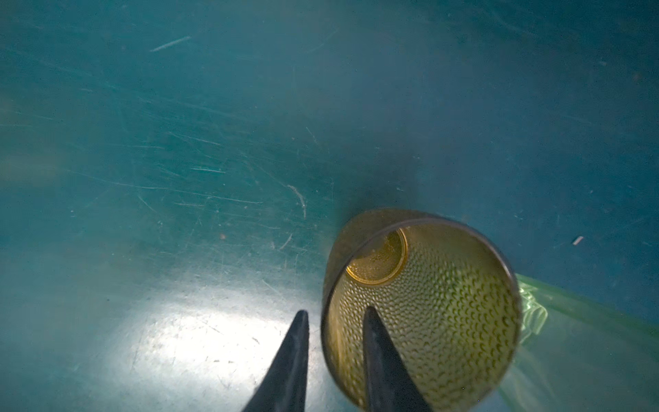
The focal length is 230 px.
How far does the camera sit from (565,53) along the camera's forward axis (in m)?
0.16

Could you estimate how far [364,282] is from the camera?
155 millimetres

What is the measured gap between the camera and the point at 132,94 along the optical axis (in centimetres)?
14.5

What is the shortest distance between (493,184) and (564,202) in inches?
2.23

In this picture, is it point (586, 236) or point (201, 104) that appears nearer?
point (201, 104)

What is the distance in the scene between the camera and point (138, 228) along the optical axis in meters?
0.15

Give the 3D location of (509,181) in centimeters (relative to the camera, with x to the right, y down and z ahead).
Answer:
(12.7, -0.5, 16.5)

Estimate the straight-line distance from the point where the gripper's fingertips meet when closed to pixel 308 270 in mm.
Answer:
66

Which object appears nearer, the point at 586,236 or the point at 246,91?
the point at 246,91

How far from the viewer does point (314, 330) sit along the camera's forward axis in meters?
0.16

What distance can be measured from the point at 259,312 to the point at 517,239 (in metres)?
0.19

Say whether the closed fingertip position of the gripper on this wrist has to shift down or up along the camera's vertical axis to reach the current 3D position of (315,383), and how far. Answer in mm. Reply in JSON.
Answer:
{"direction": "down", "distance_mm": 79}

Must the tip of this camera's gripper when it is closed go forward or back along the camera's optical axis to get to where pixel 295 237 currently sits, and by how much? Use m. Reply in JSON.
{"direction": "forward", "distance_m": 0.063}

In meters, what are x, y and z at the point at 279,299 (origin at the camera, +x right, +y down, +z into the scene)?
(-0.036, 0.071, 0.159)

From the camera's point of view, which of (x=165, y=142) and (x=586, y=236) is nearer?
(x=165, y=142)

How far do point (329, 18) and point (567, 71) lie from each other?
0.17 m

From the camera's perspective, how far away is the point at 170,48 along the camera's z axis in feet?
0.48

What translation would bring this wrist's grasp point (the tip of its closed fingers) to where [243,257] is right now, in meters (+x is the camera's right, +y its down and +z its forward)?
(-0.058, -0.007, 0.061)

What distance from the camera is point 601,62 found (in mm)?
165

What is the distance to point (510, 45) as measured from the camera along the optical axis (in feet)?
0.52

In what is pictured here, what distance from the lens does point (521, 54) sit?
0.16 metres

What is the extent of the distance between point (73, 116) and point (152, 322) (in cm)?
13.2

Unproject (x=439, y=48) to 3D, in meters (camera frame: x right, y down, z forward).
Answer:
(0.073, -0.089, 0.156)

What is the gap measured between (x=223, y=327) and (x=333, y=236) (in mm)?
94

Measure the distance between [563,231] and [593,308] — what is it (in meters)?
0.06
